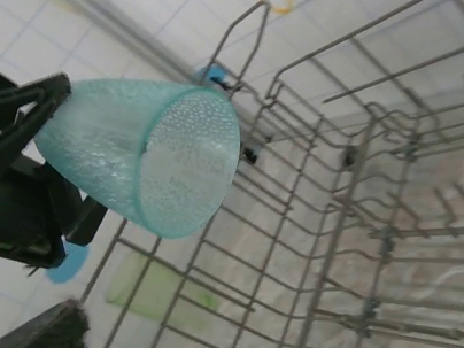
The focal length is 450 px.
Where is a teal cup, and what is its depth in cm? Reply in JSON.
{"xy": [148, 147], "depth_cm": 19.8}
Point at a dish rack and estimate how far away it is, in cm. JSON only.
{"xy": [386, 227], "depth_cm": 47.7}
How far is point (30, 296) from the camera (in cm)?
68.7
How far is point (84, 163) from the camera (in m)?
0.215
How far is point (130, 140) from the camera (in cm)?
19.9
